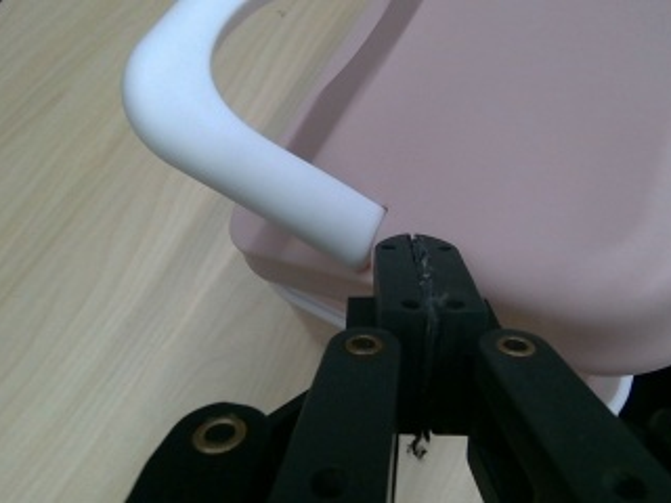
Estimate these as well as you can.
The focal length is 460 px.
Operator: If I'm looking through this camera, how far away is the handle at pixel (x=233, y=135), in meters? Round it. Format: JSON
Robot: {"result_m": 0.11}
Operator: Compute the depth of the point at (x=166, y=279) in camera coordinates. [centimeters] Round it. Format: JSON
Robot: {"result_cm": 33}
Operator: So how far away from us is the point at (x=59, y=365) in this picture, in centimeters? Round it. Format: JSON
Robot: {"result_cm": 31}
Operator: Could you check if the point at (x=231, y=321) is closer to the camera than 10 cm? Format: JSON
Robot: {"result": false}
